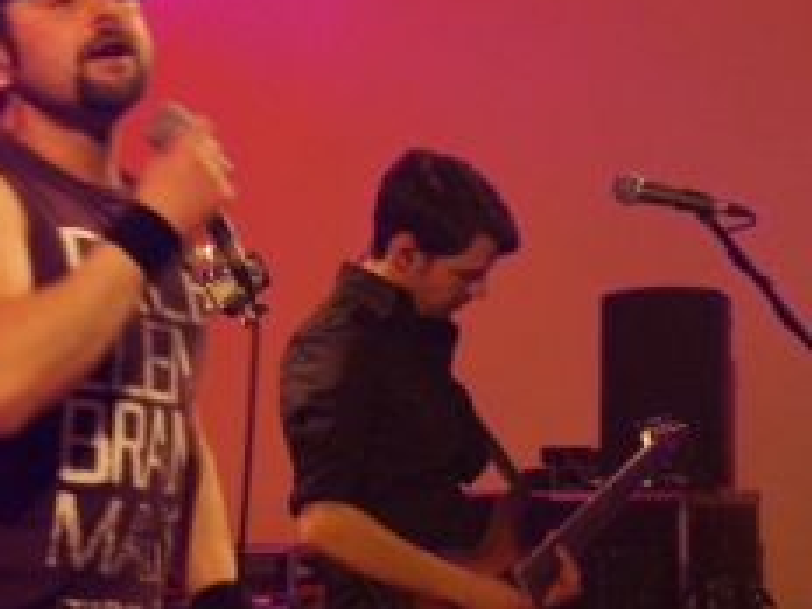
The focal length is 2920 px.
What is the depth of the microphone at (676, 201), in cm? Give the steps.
Edges: (612, 189), (752, 211)
Real span across the view ≈ 23.3 cm
Span in the image = √((752 − 612)² + (211 − 189)²) = 142 px
Depth = focal length × real span ÷ span in the image = 2920 × 23.3 ÷ 142 = 479.1 cm
